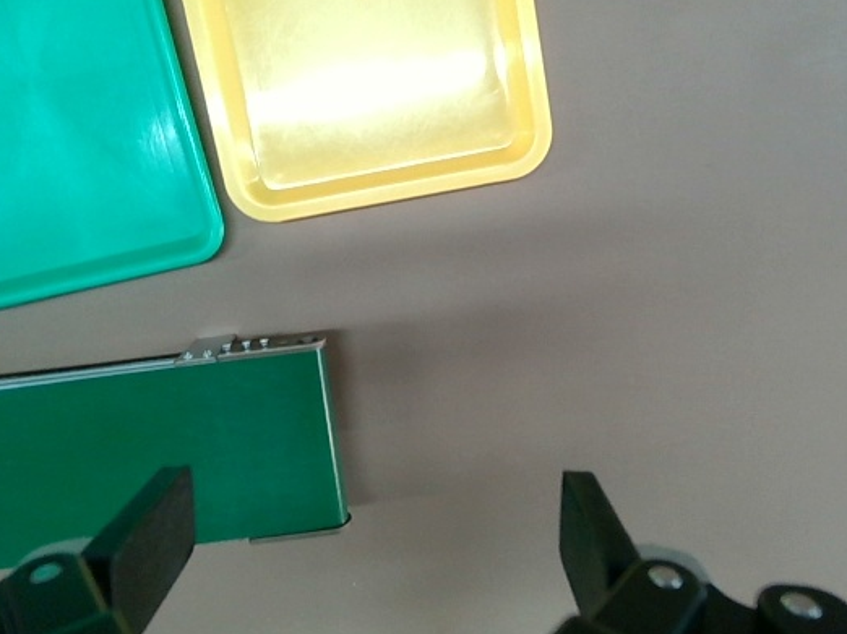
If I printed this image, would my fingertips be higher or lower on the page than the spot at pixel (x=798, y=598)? Higher
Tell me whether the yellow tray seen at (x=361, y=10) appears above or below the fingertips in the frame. Above
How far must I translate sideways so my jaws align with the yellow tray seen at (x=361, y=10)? Left 3.7 cm
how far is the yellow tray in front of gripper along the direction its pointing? Around 37.0 cm
